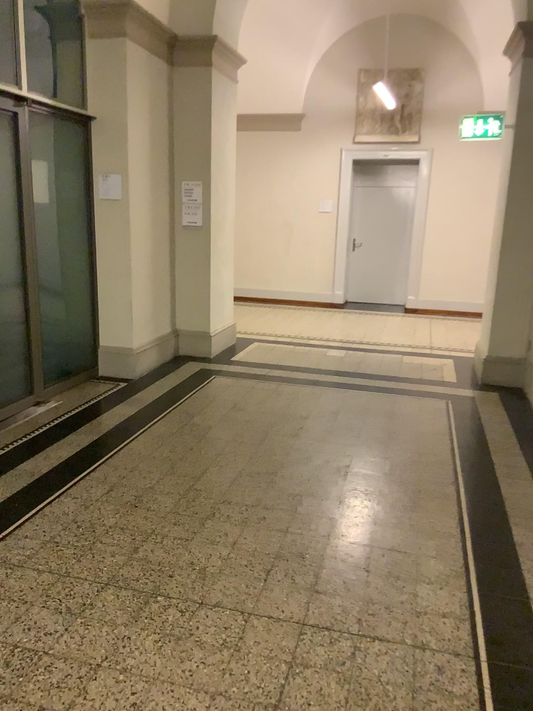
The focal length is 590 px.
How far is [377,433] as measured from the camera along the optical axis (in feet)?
13.3

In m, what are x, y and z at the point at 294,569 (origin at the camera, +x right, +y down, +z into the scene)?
(0.12, 0.94, 2.50)

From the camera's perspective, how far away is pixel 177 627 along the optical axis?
83.7 inches

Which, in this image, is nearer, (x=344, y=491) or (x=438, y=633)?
(x=438, y=633)

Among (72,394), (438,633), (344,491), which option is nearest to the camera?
(438,633)

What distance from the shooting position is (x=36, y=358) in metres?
4.47

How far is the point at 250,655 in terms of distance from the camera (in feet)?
6.61

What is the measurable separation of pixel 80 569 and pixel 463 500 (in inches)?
76.9

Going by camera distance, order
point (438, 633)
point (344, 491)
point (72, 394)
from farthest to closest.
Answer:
point (72, 394)
point (344, 491)
point (438, 633)

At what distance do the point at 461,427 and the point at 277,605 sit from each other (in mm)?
2382

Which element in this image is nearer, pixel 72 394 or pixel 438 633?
pixel 438 633

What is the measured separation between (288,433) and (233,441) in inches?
16.0

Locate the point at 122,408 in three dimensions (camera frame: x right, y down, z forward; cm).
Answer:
(-106, 45, 438)

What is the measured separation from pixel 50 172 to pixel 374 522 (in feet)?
11.3

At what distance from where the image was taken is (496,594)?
7.83 ft

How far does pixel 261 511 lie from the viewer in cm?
298

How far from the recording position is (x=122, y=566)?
2471mm

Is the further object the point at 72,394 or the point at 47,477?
the point at 72,394

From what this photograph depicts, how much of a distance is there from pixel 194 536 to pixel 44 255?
270 centimetres

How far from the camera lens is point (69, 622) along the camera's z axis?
2.13m

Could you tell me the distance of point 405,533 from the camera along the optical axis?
281 centimetres

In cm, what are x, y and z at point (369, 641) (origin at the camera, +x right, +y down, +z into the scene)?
(37, 104, 209)

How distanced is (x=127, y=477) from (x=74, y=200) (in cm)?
258
